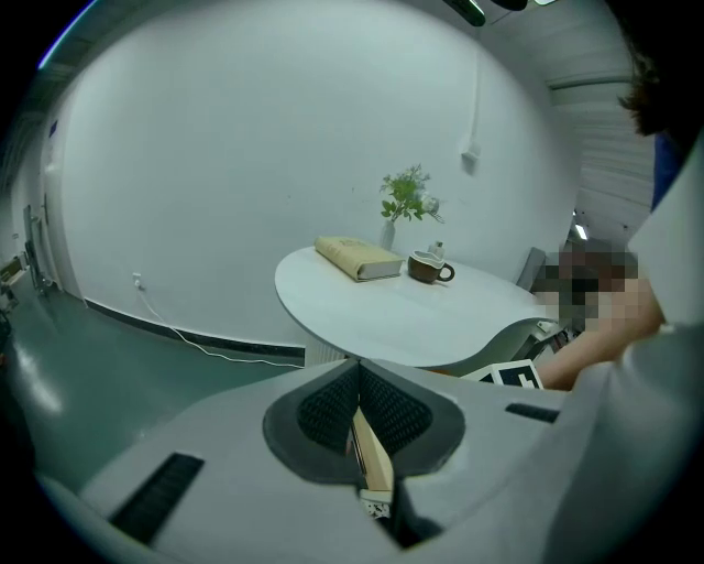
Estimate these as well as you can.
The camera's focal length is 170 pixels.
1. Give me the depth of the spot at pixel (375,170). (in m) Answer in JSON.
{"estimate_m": 0.600}
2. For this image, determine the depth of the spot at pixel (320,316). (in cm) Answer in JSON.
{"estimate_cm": 23.3}
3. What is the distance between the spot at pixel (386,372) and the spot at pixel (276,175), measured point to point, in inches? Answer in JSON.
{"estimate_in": 28.3}
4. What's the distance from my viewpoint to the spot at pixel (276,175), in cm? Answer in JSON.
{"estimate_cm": 54.5}
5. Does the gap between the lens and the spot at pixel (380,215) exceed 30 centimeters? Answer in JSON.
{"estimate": true}
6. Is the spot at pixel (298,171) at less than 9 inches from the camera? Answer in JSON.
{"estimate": false}
